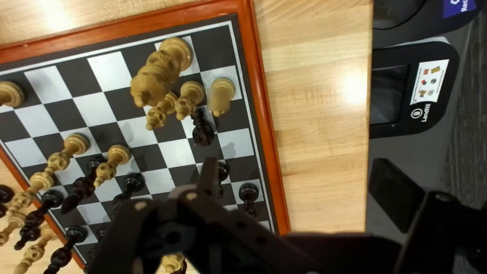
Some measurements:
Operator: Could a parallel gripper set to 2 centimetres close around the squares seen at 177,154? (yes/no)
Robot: No.
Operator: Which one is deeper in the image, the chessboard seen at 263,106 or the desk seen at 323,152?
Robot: The desk.
